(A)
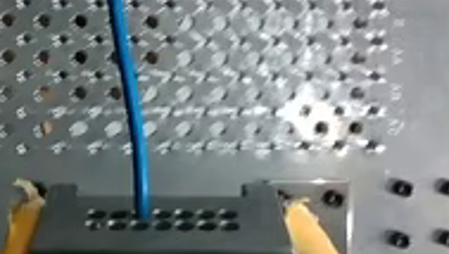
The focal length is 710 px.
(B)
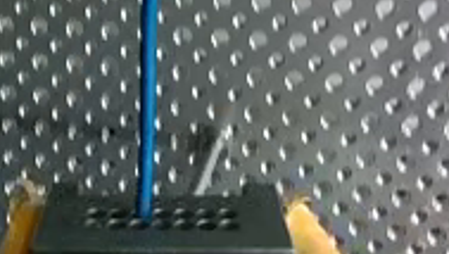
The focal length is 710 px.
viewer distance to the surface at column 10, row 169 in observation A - 0.39 m
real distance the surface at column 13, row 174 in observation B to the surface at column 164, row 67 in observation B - 0.11 m
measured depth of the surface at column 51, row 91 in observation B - 0.39 m
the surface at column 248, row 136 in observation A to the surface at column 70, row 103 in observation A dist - 0.10 m
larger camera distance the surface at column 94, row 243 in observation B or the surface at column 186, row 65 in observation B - the surface at column 186, row 65 in observation B
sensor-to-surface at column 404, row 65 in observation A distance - 0.43 m
